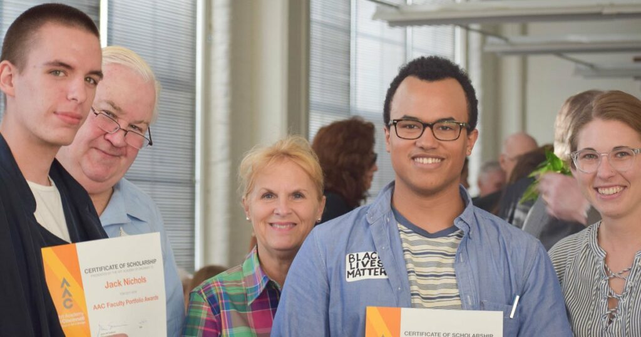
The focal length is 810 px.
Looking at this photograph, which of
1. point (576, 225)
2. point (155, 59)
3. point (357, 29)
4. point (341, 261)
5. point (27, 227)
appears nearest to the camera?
point (27, 227)

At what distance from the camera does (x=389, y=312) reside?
7.10 ft

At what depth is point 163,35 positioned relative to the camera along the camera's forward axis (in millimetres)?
6965

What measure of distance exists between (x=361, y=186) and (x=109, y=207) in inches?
75.4

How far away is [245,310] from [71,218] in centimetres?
87

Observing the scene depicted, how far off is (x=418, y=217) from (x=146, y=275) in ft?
2.63

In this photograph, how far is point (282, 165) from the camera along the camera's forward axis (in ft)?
10.2

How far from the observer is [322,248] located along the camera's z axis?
7.74 ft

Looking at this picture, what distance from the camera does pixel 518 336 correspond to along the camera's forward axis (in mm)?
2287

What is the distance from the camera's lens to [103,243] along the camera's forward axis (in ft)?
6.77

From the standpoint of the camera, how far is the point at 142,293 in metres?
2.15

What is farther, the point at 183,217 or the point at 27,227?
the point at 183,217

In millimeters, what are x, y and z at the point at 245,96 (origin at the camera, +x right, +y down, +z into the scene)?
(-699, -676, 7543)

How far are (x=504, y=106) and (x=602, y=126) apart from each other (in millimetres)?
10106

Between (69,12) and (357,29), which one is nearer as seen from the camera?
(69,12)

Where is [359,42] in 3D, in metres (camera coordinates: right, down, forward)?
(0.47, -1.52, 9.74)

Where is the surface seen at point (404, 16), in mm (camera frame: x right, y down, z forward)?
(594, -1079, 5734)

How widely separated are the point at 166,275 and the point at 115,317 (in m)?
0.79

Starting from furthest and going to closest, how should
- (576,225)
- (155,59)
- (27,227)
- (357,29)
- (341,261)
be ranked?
(357,29)
(155,59)
(576,225)
(341,261)
(27,227)

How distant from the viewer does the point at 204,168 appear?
7.27 meters

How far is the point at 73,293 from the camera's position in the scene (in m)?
1.98

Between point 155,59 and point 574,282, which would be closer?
point 574,282

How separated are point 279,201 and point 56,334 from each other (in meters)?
1.26
